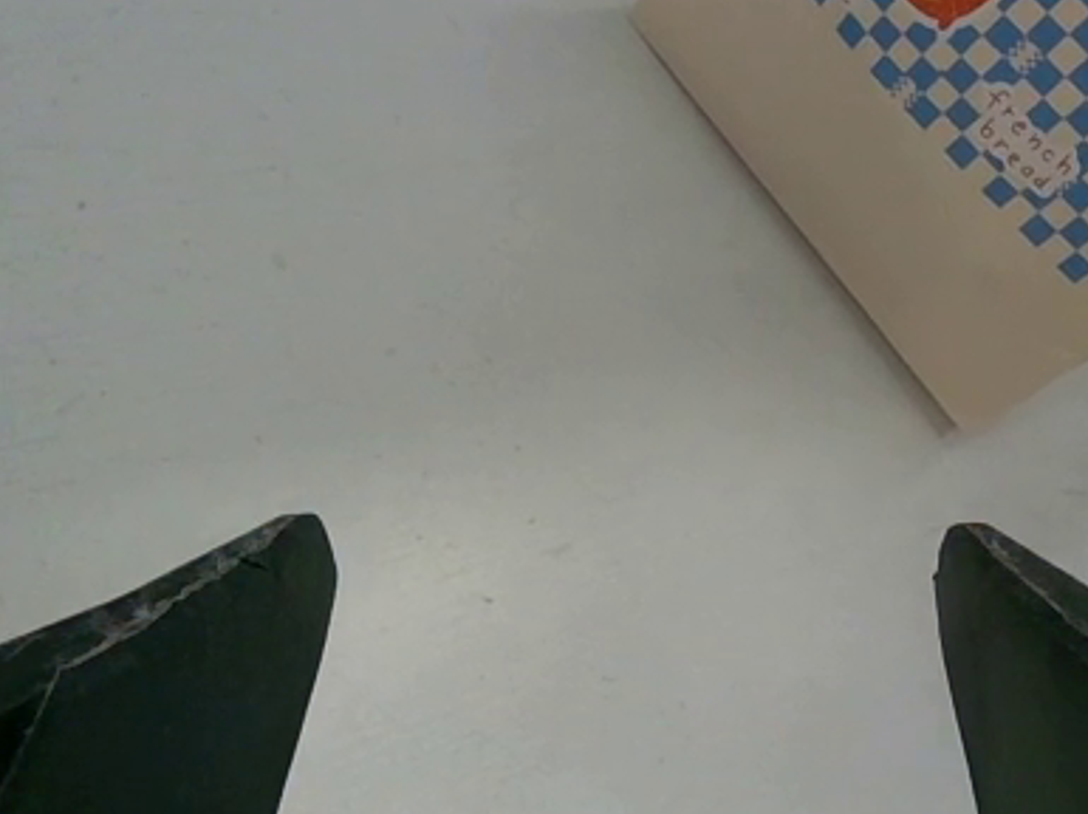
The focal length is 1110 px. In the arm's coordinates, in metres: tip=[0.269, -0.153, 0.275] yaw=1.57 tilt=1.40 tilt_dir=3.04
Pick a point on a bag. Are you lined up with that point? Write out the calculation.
Bag: at (1049, 15)
Where the gripper would land if lowered vertically: (239, 807)
Offset right in the image: about 0.221 m
Offset up in the image: about 0.294 m
Image right, in the arm's axes = (cos(yaw), sin(yaw)) = (cos(1.57), sin(1.57)) = (0.001, 1.000)
Image up, in the arm's axes = (-sin(yaw), cos(yaw)) = (-1.000, 0.001)
Move = offset right * image right + offset up * image up = 0.221 * (0.001, 1.000) + 0.294 * (-1.000, 0.001) = (-0.294, 0.221) m
New position = tip + move = (0.269, -0.153) + (-0.294, 0.221) = (-0.025, 0.068) m
Length of the move = sqrt((-0.294)^2 + 0.221^2) = 0.368 m
Lined up (within 0.02 m)? 0.368 >= 0.02, so no
